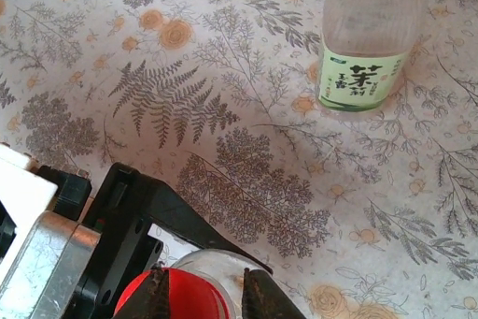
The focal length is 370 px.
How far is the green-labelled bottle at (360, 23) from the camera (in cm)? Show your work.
Physical span ≈ 5.9 cm
Endpoints: (323, 20), (421, 28)
Span in the image = sqrt((421 - 323)^2 + (28 - 20)^2) = 98 px
Depth = focal length * physical span / span in the image = 370 * 5.9 / 98 = 22.3 cm
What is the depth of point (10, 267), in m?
0.13
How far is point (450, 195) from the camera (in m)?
0.31
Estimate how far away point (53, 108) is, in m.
0.44
